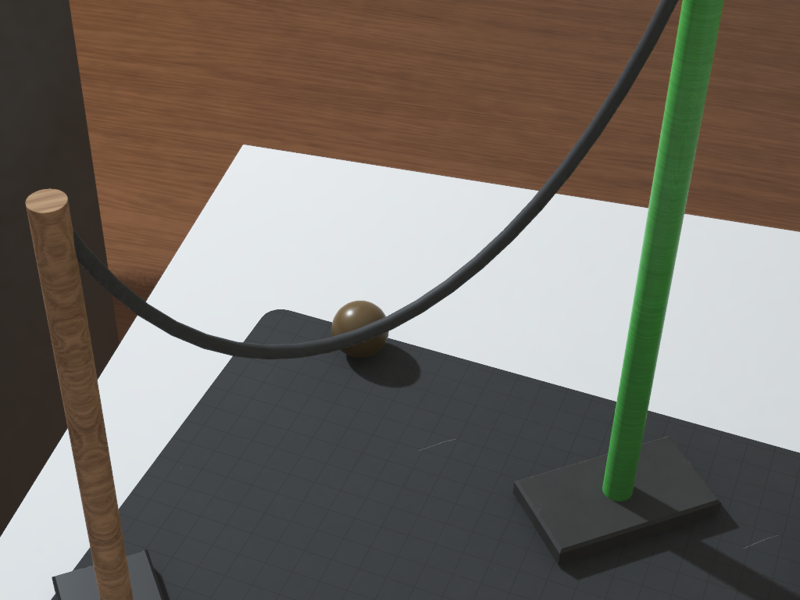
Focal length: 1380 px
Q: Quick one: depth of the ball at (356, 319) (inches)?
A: Roughly 39.6 inches
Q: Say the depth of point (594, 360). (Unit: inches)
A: Roughly 40.8 inches
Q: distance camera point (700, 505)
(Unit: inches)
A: Roughly 35.7 inches
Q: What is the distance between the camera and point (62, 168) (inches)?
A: Roughly 49.8 inches
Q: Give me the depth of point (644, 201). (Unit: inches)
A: Roughly 90.5 inches
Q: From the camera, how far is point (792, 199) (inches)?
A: Roughly 91.0 inches
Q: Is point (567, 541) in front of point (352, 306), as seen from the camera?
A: Yes
